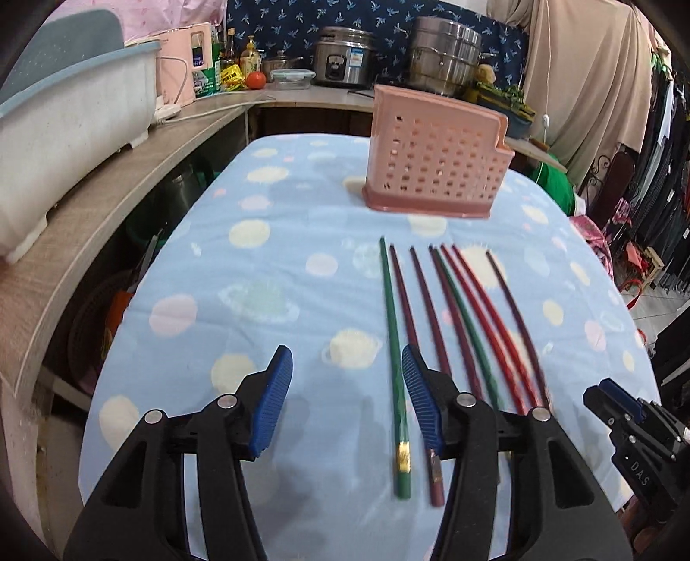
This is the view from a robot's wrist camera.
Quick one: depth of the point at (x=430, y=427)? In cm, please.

7.5 centimetres

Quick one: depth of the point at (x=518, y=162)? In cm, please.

77.8 centimetres

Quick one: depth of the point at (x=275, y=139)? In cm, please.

47.6 centimetres

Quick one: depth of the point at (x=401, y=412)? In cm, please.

16.0 centimetres

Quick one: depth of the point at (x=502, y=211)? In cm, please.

35.6 centimetres

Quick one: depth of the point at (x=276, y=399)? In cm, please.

9.2 centimetres

